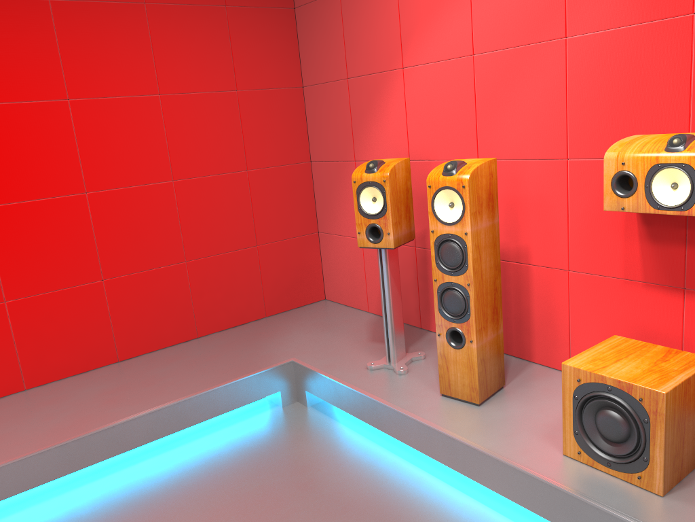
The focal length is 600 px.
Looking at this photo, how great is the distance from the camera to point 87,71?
3.25 metres

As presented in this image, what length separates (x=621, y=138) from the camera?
94.4 inches

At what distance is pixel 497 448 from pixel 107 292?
7.67ft

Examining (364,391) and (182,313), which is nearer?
(364,391)

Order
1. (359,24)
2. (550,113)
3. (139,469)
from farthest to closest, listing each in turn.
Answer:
(359,24)
(139,469)
(550,113)

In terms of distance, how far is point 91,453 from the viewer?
272cm

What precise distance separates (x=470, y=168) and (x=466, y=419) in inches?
40.7

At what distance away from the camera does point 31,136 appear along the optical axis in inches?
123

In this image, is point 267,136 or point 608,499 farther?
point 267,136

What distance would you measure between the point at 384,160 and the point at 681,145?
1343 mm

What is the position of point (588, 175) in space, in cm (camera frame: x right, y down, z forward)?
(102, -36, 255)

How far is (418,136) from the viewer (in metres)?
3.30

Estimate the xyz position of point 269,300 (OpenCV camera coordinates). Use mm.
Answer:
(-532, 267, 4117)

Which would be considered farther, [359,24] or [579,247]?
[359,24]

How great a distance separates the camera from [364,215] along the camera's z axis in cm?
290

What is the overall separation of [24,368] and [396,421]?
80.6 inches

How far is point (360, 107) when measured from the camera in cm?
364

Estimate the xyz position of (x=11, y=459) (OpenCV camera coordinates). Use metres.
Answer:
(-1.41, 0.83, 2.54)

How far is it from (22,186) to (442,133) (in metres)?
2.21

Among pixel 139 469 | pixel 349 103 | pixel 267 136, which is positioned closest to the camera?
pixel 139 469

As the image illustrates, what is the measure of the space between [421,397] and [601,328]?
33.6 inches

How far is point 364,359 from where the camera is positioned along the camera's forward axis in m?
3.24

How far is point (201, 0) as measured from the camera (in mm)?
3574
